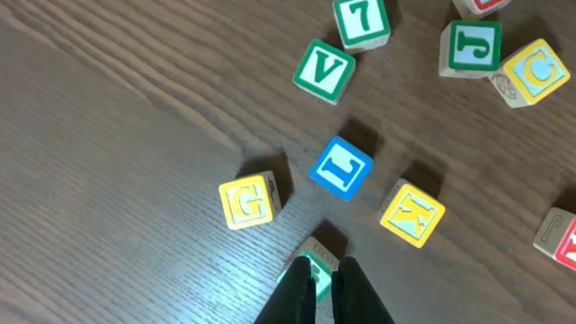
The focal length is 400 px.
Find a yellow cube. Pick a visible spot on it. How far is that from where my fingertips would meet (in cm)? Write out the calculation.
Where the fingertips would meet: at (316, 280), depth ≈ 9.5 cm
Yellow cube: at (413, 211), depth ≈ 24.4 cm
Ahead = object depth - fingertip depth = 24.4 - 9.5 = 14.9 cm
Right of the fingertips ≈ 5.8 cm
Down from the fingertips ≈ 1.1 cm
Straight-line distance = √(ahead² + right² + down²) = √(14.9² + 5.8² + 1.1²) = 16.0 cm
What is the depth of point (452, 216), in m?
0.271
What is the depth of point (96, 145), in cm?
29.3
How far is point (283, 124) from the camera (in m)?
0.280
